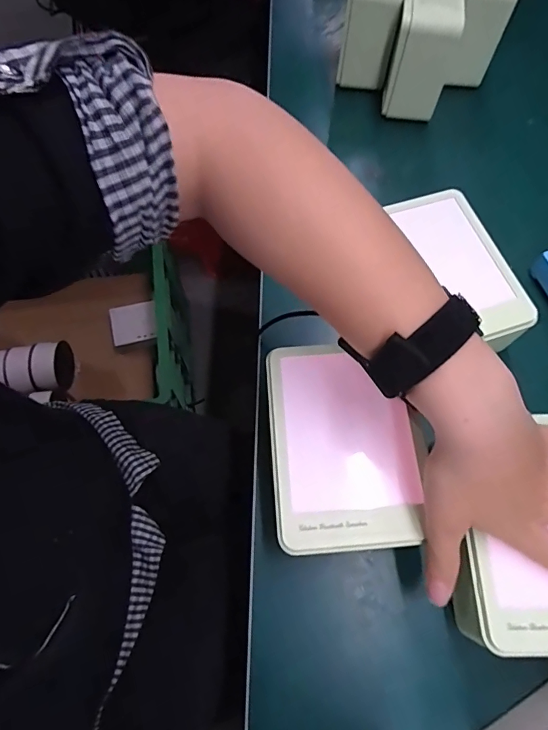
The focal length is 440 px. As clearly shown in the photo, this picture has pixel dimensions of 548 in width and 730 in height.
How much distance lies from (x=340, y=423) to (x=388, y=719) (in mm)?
188

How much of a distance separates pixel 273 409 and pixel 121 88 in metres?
0.202

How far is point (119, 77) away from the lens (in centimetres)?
19.2

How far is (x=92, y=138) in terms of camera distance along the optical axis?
0.189m

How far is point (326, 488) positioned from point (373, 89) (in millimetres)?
455

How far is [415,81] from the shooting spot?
0.446 m

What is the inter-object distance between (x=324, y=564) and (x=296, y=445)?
85 millimetres

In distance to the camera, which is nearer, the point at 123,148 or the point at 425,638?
the point at 123,148

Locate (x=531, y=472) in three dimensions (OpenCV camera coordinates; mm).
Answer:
(145, 60, 243)

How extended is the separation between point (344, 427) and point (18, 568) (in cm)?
29.4

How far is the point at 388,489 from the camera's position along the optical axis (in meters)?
0.308

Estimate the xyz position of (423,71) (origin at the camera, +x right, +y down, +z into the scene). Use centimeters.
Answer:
(15.2, -29.7, 43.7)

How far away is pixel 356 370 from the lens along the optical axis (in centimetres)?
31.3

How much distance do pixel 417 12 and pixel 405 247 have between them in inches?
12.71

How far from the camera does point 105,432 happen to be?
0.458 metres

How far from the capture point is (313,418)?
329 millimetres

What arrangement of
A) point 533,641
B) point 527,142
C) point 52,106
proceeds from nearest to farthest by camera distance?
point 52,106 → point 533,641 → point 527,142

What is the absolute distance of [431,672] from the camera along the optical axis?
29.0 centimetres

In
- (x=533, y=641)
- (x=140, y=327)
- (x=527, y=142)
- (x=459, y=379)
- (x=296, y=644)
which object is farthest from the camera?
(x=140, y=327)

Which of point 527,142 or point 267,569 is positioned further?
point 527,142

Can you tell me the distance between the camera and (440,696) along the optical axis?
0.284 meters

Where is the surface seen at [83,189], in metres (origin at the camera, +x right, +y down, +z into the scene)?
(-0.083, -0.077, 0.195)
